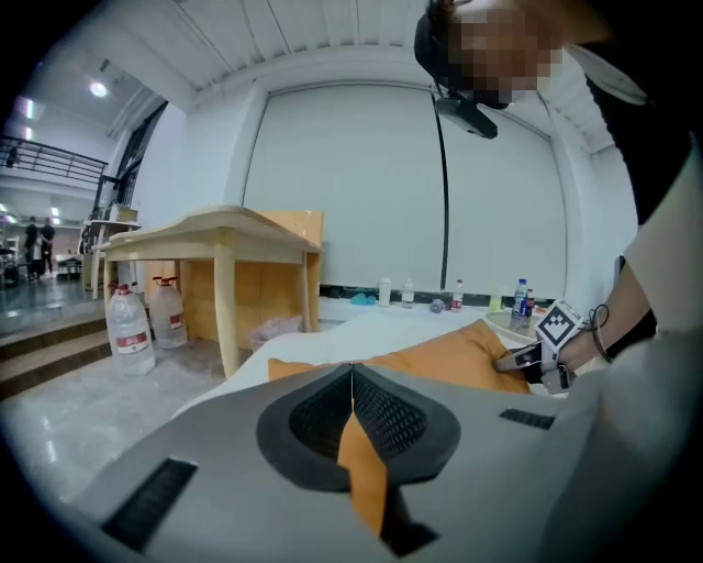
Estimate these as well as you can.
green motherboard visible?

no

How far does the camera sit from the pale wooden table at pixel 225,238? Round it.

Roughly 33 cm.

